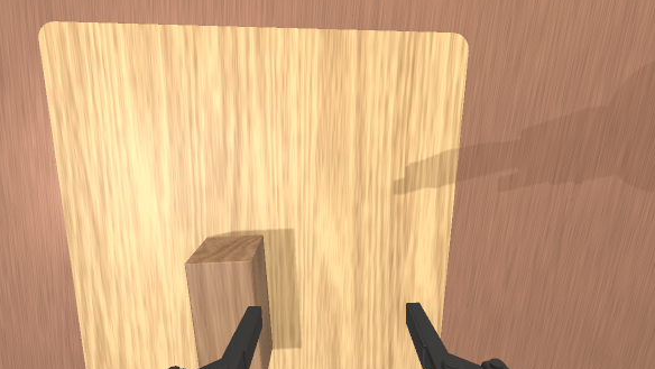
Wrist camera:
the point at 352,292 vs the point at 230,291 closest: point at 230,291
the block at 225,297 distance to camera (centimetres): 29.5
depth reading for the point at 284,227 (centimetres): 34.4
the point at 118,172 to the block at 225,297 straight line (centimetres): 14.5
nearer of the point at 328,58 and the point at 45,342: point at 328,58
the point at 118,172 depth from viewpoint (centimetres): 33.3
distance from camera to the point at 540,97 (centimetres): 32.2
line length the point at 352,292 to the point at 45,342 (centimetres): 29.7
